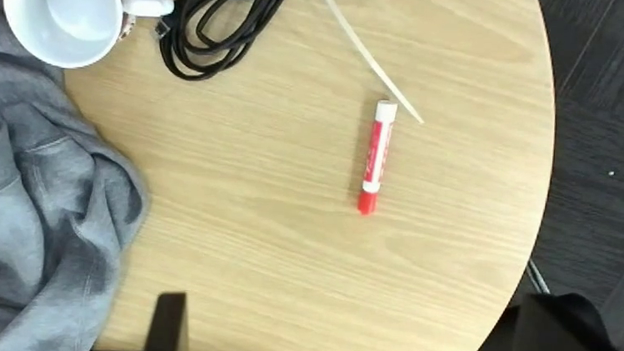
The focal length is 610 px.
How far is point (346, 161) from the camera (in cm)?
63.3
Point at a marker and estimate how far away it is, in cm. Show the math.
Location: (387, 107)
Edges: (363, 214), (388, 101)
Span in pixels = √((388 − 363)² + (214 − 101)²) = 116 px
True span ≈ 11.9 cm
Depth = focal length × true span ÷ span in pixels = 610 × 11.9 ÷ 116 = 62.6 cm
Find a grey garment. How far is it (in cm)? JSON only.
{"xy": [2, 228], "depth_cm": 58.3}
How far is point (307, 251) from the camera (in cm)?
68.2
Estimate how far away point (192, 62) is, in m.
0.585
